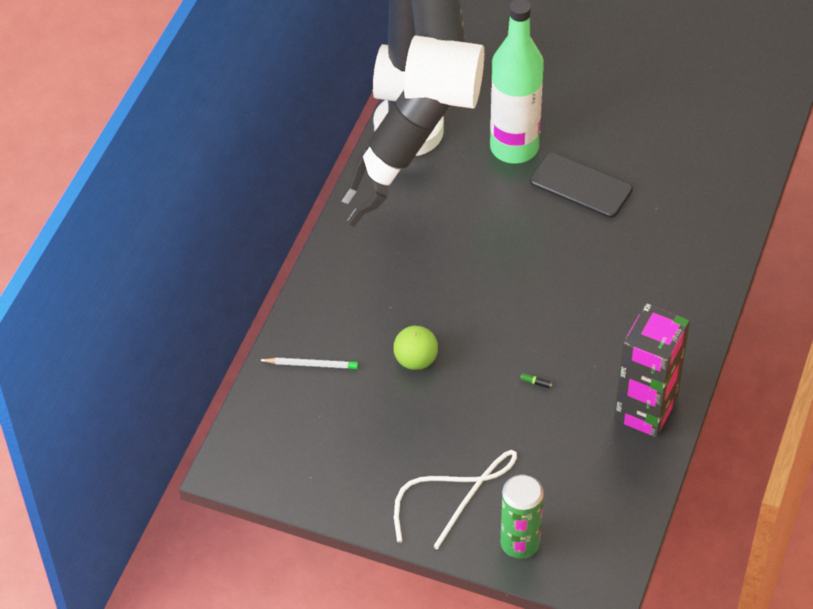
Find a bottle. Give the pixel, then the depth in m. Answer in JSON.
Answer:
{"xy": [517, 90], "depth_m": 3.074}

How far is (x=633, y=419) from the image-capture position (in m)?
2.886

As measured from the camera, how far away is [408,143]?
271.2 cm

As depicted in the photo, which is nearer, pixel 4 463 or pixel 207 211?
pixel 207 211

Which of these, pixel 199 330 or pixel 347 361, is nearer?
pixel 347 361

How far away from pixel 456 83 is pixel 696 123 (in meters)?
0.717

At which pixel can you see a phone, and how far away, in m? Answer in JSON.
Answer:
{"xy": [581, 184], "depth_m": 3.164}

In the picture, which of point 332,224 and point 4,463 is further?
point 4,463

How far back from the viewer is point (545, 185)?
3.164 meters

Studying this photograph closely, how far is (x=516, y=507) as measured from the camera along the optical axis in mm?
2673

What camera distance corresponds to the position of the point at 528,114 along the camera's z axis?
3120mm

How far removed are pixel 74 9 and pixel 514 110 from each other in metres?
1.510

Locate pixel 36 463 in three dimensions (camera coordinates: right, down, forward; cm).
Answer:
(-53.5, 23.1, 298.7)

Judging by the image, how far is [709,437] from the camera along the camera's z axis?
11.940ft

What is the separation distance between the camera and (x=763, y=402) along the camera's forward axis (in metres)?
3.684

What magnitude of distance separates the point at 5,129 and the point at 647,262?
1572 millimetres

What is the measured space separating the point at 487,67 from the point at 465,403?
0.660 metres

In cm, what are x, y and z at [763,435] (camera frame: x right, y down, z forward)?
(62.9, 23.1, 364.1)

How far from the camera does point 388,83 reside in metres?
3.111
